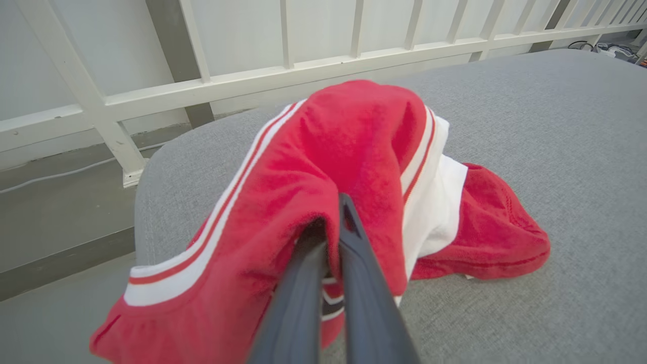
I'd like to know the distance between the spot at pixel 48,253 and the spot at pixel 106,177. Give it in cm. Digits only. 17.2
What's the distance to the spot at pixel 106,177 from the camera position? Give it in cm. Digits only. 48.5
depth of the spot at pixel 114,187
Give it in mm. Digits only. 473
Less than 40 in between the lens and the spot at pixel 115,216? yes
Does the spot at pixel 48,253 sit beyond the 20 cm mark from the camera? yes
